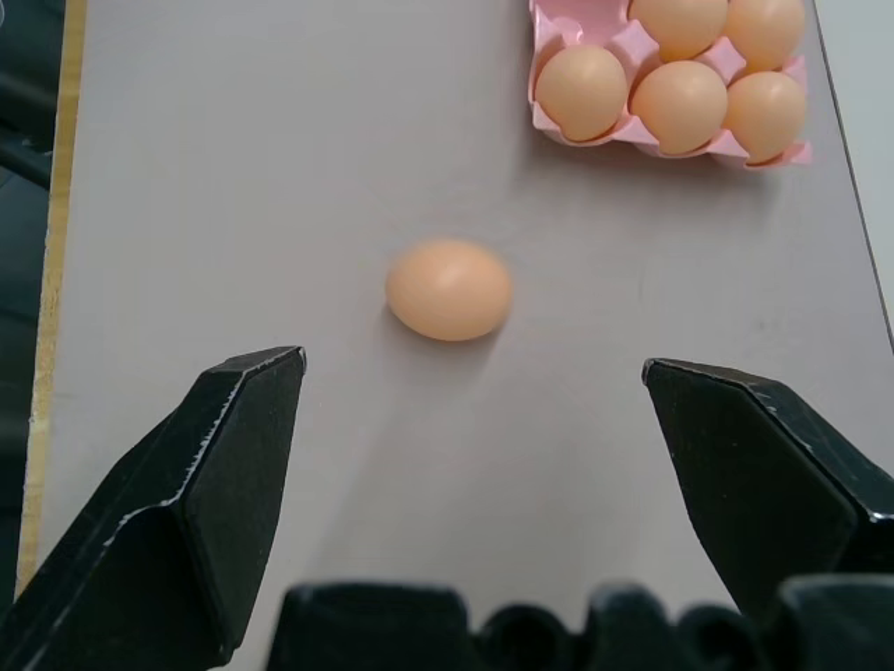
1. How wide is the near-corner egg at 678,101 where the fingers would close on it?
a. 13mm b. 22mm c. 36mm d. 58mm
c
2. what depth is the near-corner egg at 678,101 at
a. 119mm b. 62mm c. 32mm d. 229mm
d
